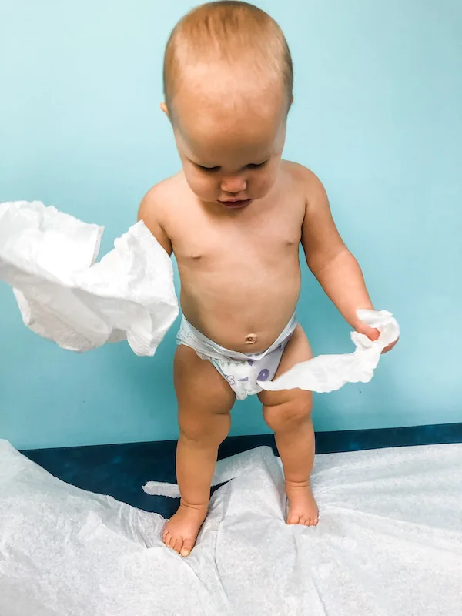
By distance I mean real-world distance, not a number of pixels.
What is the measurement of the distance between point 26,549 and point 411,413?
72 cm

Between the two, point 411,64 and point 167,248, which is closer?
point 167,248

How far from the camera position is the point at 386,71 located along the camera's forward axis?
0.85 metres

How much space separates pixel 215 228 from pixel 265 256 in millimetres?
70

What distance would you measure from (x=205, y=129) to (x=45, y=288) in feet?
0.76

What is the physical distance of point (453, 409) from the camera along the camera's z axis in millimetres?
1071

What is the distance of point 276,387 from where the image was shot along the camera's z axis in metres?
0.63

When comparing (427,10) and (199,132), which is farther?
(427,10)

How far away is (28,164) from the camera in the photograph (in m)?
0.84

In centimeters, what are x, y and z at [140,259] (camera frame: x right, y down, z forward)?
(-9, -5, 57)

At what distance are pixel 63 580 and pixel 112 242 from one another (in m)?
0.49

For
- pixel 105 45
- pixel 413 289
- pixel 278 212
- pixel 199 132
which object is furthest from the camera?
pixel 413 289

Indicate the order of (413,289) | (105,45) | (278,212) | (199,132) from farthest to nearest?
(413,289) > (105,45) > (278,212) > (199,132)

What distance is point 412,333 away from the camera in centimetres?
100

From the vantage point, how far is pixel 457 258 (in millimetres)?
966

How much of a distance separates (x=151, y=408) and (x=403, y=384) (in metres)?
0.47

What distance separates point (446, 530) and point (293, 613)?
26 centimetres

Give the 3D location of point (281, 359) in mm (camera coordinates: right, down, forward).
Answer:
(70, 71, 756)

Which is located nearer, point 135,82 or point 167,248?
point 167,248

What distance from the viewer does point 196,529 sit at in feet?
2.64

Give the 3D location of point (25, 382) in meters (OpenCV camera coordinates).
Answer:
(-0.36, 0.13, 0.96)

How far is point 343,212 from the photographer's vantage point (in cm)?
91

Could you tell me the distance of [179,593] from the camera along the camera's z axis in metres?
0.71
